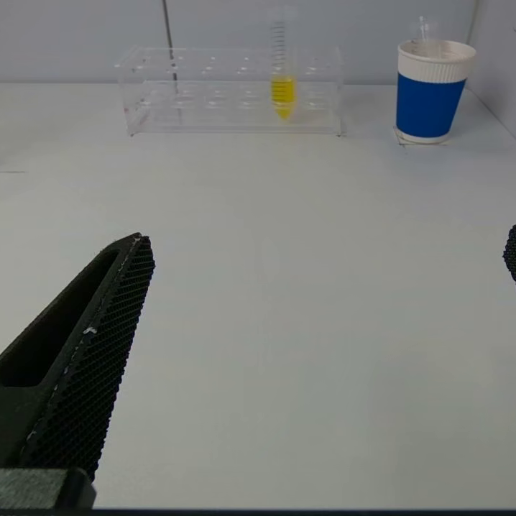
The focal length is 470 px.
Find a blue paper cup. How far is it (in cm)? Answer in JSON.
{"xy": [435, 60], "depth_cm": 44.1}
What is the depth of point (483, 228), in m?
0.380
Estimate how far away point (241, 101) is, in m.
0.519
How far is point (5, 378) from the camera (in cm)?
7.9
